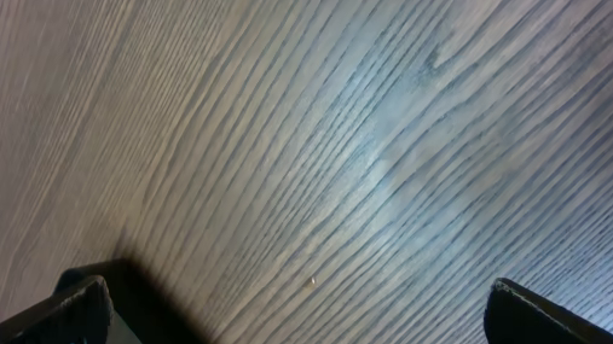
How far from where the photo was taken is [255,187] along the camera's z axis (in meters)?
0.27

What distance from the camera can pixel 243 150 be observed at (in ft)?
0.87

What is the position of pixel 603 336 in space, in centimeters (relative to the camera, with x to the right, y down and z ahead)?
(4.9, 2.7, 6.7)

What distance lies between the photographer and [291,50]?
0.785 feet

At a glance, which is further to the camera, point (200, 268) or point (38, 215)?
point (38, 215)

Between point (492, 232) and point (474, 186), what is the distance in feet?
0.09

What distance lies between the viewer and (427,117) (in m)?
0.21

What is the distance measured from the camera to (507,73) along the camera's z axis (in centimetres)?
19.5

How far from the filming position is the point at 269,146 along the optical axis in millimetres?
256

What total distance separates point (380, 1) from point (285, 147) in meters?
0.10

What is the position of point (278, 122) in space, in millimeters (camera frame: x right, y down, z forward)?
(-18, -32, 251)

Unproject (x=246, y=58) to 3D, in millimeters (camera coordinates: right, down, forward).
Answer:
(-40, -75, 253)

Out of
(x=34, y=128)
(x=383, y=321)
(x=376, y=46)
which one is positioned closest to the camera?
(x=376, y=46)

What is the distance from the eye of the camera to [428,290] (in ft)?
0.75

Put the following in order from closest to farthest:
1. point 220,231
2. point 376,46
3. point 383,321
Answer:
point 376,46, point 383,321, point 220,231

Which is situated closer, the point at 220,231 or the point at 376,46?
the point at 376,46

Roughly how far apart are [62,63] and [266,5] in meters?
0.20

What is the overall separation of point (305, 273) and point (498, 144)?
14.0 centimetres

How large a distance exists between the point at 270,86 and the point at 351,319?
156 mm

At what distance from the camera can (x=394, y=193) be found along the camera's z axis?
0.745ft

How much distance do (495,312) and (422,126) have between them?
136 millimetres

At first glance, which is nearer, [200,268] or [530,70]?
[530,70]

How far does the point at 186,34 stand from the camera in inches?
10.61
